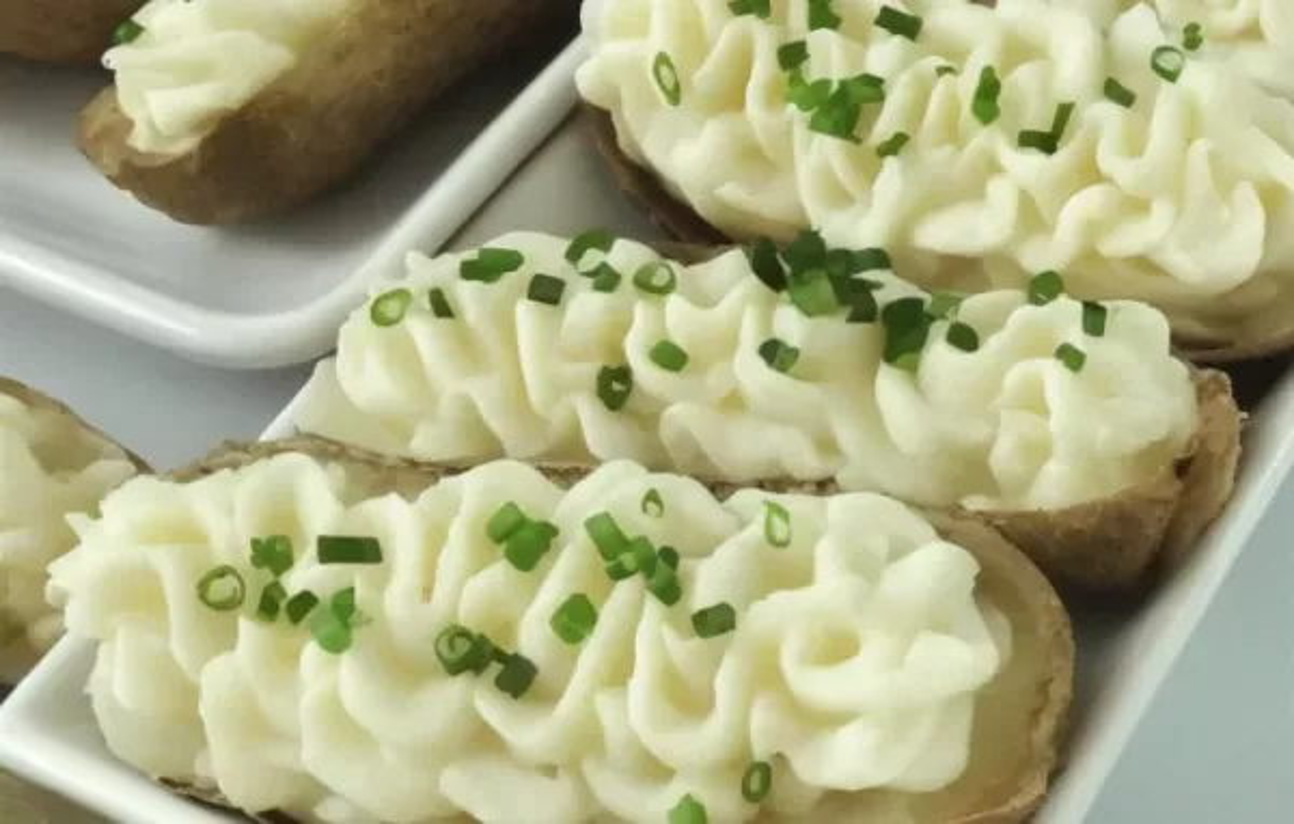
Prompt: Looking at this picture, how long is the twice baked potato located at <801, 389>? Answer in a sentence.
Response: Physically, the twice baked potato located at <801, 389> is about 11.5 cm in length.

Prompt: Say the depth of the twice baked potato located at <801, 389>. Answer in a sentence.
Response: The depth of the twice baked potato located at <801, 389> is 32.3 cm.

